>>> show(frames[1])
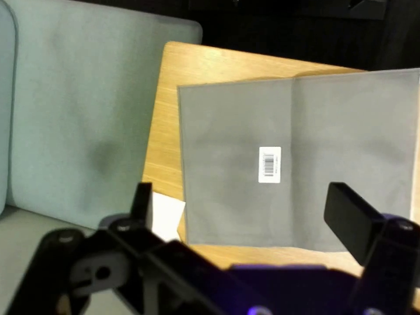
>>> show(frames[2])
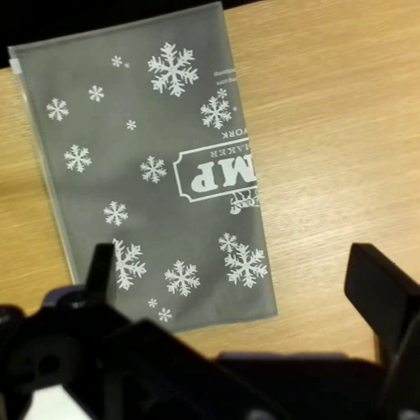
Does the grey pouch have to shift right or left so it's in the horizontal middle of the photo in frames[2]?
Right
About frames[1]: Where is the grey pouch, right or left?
Right
